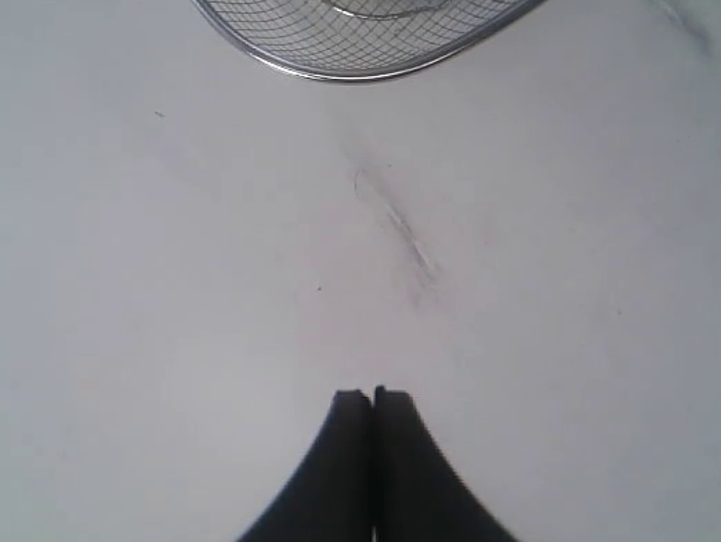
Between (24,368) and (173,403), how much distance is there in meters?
0.096

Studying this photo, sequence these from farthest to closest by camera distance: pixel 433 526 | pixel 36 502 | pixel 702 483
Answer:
pixel 36 502 > pixel 702 483 > pixel 433 526

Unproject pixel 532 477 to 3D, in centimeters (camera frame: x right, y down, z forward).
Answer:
(9.0, 10.8, 35.8)

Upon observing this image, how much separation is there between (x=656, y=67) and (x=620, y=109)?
28 millimetres

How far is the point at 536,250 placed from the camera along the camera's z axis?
0.362 metres

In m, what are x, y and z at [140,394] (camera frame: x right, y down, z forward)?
(-0.128, 0.072, 0.398)

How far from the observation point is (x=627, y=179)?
0.354 meters

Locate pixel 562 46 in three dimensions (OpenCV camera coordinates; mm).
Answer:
(108, -119, 361)

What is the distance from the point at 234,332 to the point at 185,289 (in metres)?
0.038

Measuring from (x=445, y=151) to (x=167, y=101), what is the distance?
16.6cm

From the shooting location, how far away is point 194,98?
0.398m

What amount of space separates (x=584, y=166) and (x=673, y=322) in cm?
9.1

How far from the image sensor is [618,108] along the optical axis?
0.355 metres

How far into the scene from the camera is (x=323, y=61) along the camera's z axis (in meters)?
0.382

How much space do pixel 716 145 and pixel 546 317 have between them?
12.1cm

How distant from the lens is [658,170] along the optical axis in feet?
1.152

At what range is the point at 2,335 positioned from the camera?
16.27 inches

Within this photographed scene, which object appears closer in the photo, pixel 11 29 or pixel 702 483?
pixel 702 483

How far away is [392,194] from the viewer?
37.8cm

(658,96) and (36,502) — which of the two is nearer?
(658,96)

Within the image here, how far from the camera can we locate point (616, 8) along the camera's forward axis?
1.170ft

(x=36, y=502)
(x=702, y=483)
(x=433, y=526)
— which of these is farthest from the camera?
(x=36, y=502)
